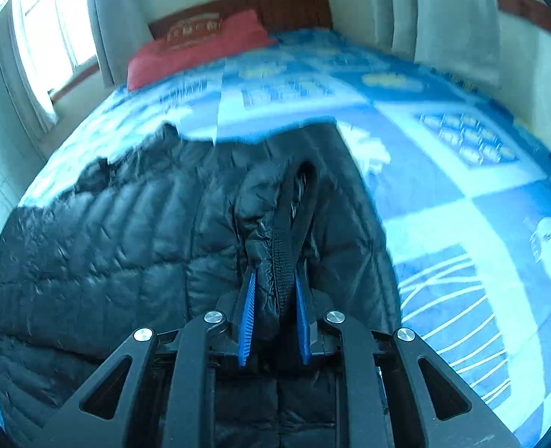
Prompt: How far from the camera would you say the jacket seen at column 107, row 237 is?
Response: About 178 millimetres from the camera.

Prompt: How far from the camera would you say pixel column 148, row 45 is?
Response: About 894 millimetres from the camera.

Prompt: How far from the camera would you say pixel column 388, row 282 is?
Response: About 111 millimetres from the camera.

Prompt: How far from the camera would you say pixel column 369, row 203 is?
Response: About 138 millimetres from the camera.

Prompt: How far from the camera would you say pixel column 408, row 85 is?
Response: About 352 millimetres from the camera.

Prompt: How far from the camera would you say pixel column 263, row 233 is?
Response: About 146 millimetres from the camera.

